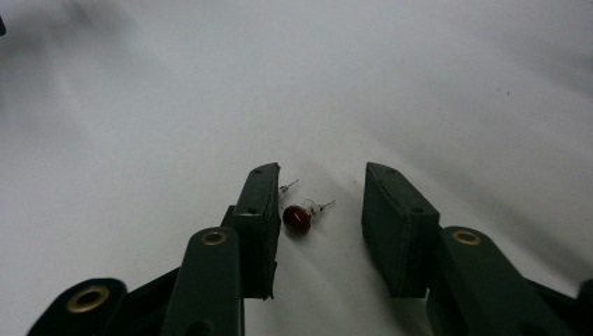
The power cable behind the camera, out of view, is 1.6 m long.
Between the point at column 157, row 268 and the point at column 42, row 153, which is at greater depth? Return JSON.
Answer:
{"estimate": "point at column 42, row 153"}
What distance separates the small red bead earring at pixel column 297, row 219 from the camera in cm? Return JSON.
Answer:
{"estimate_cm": 10.6}
what's the real distance the point at column 157, row 268 to the small red bead earring at pixel column 297, row 219
Measure in cm. Return JSON.
Answer:
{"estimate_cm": 5.8}
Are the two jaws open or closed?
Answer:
The jaws are open, with a gap between them.
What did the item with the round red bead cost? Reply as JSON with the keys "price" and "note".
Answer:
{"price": null, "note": "The price can't be told from the photo."}
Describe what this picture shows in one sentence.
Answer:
Two dark gripper fingers reach over a plain white surface, with a small dark red bead earring lying between them and the metal post of another small item partly hidden behind the left finger.
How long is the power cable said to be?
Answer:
1.6 m
What's the length of the vector from the point at column 548, row 104 to the point at column 23, row 188 in cm? Return JSON.
Answer:
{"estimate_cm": 24.3}
